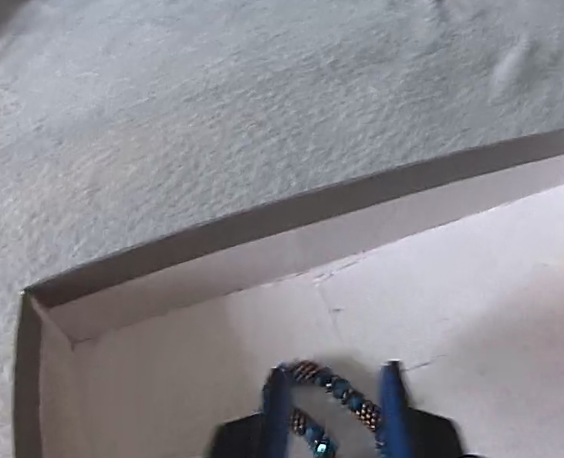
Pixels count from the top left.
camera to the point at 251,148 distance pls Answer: 0.257m.
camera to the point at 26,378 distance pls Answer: 0.130m.
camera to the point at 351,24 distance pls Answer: 0.367m.
